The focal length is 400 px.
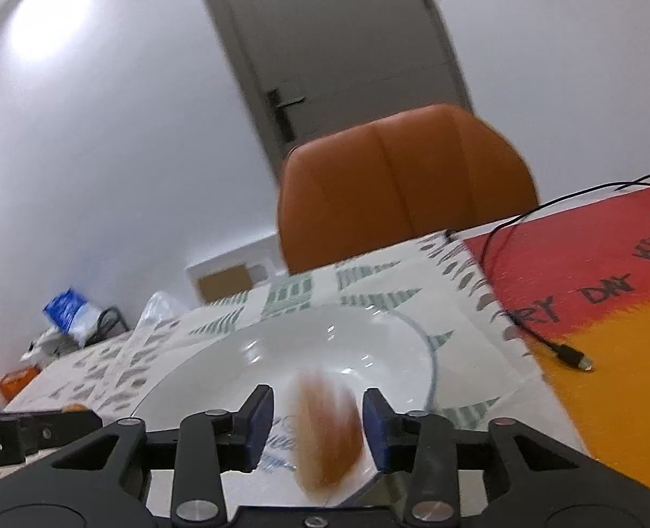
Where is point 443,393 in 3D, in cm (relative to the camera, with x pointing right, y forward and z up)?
(7.0, 21.9, -7.5)

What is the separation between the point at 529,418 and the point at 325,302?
10.01 inches

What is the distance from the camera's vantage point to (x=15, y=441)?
110 mm

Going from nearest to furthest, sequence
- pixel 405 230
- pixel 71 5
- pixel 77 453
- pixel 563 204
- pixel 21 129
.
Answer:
1. pixel 77 453
2. pixel 563 204
3. pixel 405 230
4. pixel 71 5
5. pixel 21 129

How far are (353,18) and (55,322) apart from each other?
1948 mm

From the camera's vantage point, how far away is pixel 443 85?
1.505 metres

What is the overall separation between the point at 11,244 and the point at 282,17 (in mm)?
1835

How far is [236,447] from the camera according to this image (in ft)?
0.284

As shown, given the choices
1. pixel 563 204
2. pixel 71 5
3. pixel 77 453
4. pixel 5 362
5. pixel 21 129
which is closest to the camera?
pixel 77 453

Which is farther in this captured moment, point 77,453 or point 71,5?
point 71,5

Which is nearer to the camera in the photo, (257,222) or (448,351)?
(448,351)

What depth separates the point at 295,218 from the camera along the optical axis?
0.678 metres

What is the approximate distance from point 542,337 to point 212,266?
5.348 feet

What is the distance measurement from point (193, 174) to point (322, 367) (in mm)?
1560

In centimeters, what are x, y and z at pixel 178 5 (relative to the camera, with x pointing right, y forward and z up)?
(-62.1, 139.8, 114.4)

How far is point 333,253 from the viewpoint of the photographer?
68.4 cm

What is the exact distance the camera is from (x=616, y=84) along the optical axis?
0.620 meters

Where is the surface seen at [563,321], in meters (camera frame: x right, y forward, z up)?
(0.170, 0.248, -0.037)

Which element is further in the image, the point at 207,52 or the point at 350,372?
the point at 207,52

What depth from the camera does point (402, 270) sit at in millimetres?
407

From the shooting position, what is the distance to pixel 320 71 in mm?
1506

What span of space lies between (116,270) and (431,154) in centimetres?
164.6

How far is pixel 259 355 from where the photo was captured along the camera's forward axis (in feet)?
0.974
